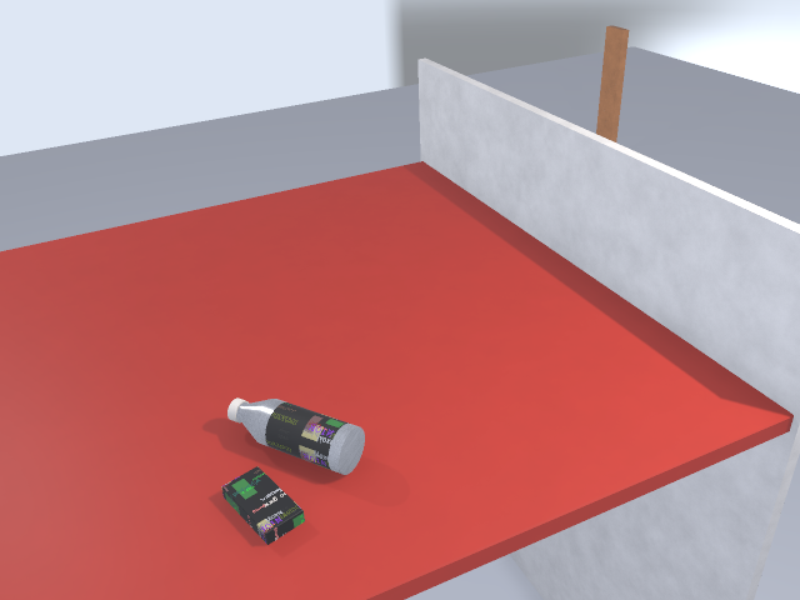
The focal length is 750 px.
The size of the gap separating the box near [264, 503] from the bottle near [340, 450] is 1.4 in.
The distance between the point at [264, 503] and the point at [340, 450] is 4.1 in.
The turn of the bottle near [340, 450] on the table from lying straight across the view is 29°.
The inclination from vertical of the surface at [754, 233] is 0°.
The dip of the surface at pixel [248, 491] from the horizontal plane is 0°.
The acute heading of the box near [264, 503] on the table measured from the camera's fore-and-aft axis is 40°.
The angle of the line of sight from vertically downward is 59°.
